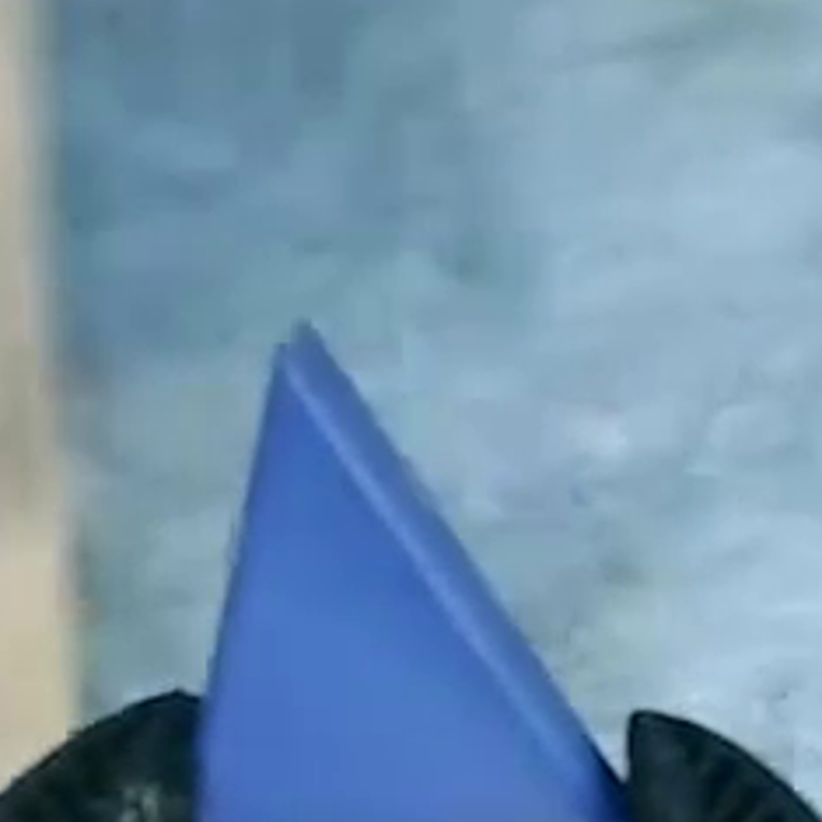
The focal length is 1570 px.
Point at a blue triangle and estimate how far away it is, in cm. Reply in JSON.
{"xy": [414, 813], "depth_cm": 11.6}
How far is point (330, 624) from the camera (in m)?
0.11
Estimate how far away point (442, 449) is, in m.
0.15
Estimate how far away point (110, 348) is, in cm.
14.1
